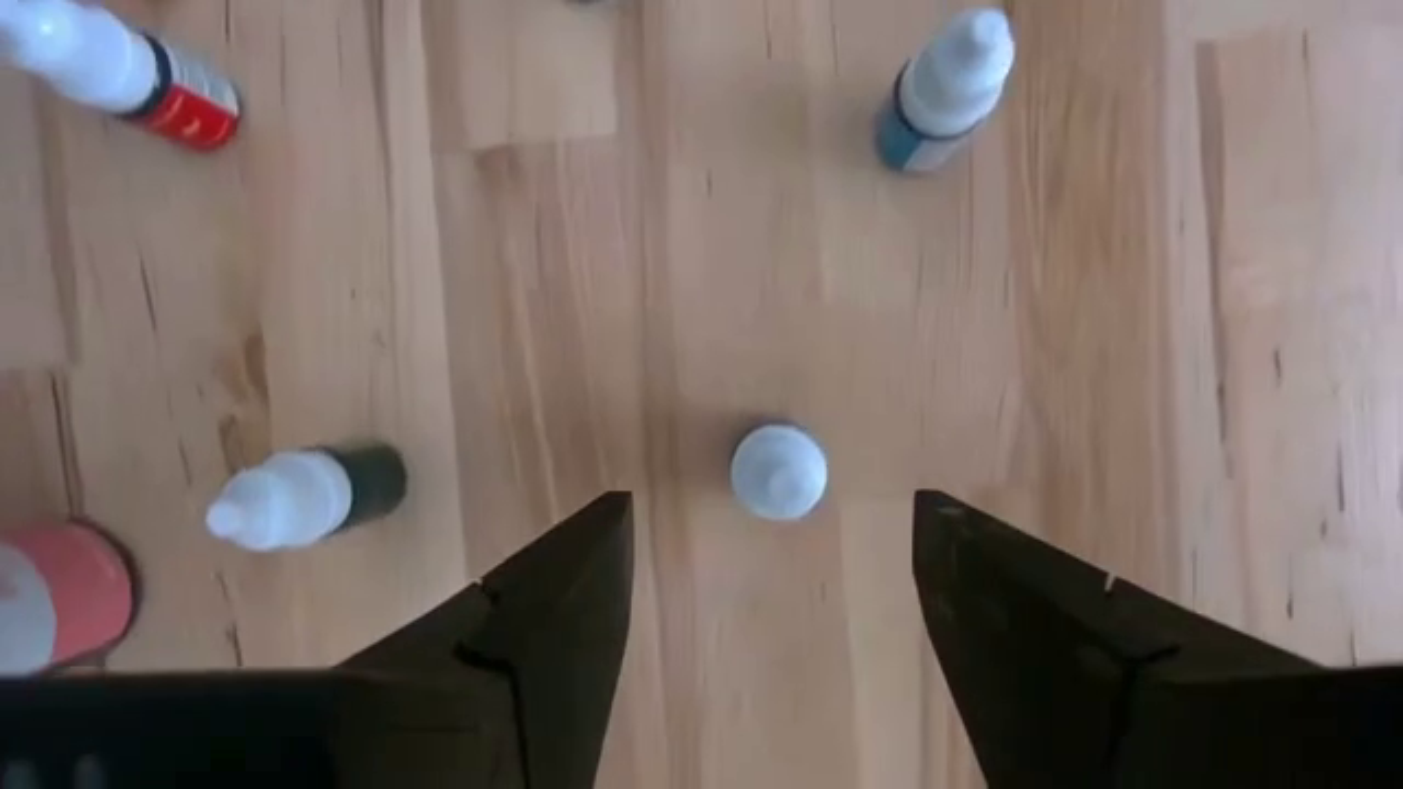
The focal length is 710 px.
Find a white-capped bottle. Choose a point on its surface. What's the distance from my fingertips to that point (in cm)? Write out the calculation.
Where the fingertips would meet: at (780, 517), depth ≈ 10.9 cm
White-capped bottle: at (948, 88), depth ≈ 12.4 cm
Ahead = object depth - fingertip depth = 12.4 - 10.9 = 1.5 cm
Right of the fingertips ≈ 3.1 cm
Down from the fingertips ≈ -7.3 cm
Straight-line distance = sqrt(ahead^2 + right^2 + down^2) = sqrt(1.5^2 + 3.1^2 + (-7.3)^2) = 8.1 cm
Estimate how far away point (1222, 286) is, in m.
0.16
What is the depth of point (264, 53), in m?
0.17
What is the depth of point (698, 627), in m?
0.16
